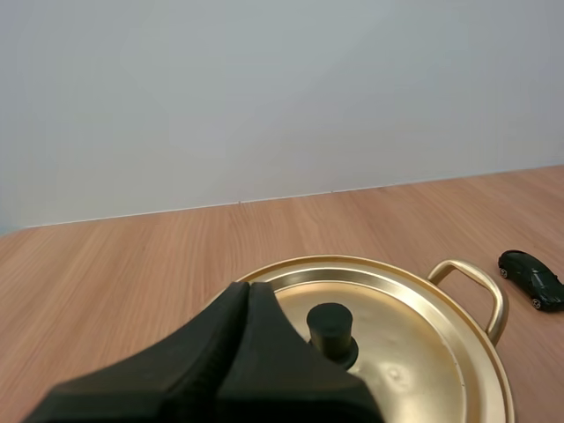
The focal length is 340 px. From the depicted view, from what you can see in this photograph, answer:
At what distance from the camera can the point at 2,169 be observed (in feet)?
1.41

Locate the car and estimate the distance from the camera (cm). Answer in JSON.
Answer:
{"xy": [532, 278], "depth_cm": 29.5}

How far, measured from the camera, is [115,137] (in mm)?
431

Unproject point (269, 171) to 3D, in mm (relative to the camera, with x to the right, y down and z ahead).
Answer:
(-27, -55, 483)

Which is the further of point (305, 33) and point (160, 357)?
point (305, 33)

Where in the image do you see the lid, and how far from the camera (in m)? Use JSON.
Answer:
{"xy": [405, 352], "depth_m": 0.195}

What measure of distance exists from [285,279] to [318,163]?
27.5cm

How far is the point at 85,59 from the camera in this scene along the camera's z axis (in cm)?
38.1

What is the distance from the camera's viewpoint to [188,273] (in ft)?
1.20

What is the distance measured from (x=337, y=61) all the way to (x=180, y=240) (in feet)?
0.97

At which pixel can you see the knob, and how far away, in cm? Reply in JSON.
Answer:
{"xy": [330, 328], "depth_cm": 17.1}

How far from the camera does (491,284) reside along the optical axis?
0.19 m

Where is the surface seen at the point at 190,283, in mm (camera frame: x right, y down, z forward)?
(-100, 75, 353)

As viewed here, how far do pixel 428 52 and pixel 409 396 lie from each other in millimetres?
409

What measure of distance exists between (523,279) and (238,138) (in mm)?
351

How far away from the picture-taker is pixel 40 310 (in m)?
0.33

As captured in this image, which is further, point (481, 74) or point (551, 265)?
point (481, 74)

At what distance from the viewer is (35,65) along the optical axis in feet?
1.24

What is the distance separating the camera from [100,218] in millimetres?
485

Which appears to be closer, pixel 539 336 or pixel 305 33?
pixel 539 336
